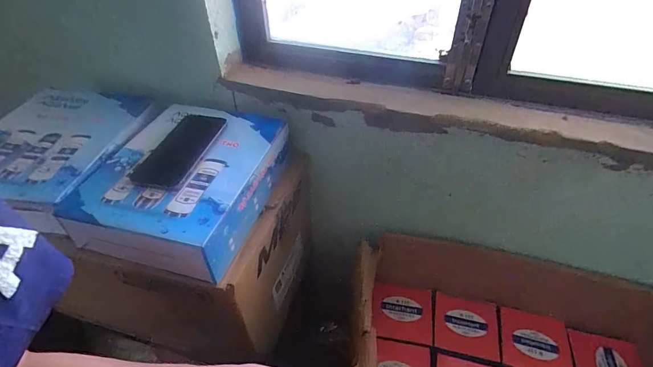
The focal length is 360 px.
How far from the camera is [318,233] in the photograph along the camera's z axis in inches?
28.20

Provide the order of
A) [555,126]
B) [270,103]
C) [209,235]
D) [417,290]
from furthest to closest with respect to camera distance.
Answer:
1. [417,290]
2. [270,103]
3. [555,126]
4. [209,235]

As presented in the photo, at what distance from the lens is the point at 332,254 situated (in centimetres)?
71.6

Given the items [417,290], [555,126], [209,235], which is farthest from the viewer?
[417,290]

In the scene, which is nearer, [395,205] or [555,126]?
[555,126]

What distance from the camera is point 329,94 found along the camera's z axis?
0.576 meters

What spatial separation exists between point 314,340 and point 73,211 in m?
0.458

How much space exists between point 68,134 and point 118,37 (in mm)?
200

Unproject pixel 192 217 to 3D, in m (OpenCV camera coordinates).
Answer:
(-0.164, 0.041, 0.439)

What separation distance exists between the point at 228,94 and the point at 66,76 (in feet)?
1.033

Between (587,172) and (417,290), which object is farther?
(417,290)

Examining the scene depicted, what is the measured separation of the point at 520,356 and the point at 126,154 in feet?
2.488

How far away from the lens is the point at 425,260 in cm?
71.5

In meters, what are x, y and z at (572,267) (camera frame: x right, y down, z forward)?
(0.426, 0.146, 0.622)

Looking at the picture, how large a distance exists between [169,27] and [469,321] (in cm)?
77.5

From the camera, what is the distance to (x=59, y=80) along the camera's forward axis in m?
0.667

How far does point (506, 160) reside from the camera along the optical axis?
543mm

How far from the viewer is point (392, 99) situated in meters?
0.549

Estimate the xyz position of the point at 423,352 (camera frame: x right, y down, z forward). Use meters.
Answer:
(0.181, 0.317, 0.674)

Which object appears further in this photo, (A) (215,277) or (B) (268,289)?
(B) (268,289)

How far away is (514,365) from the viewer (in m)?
0.649

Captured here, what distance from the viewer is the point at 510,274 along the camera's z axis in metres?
0.675

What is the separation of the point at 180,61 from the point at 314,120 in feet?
0.878
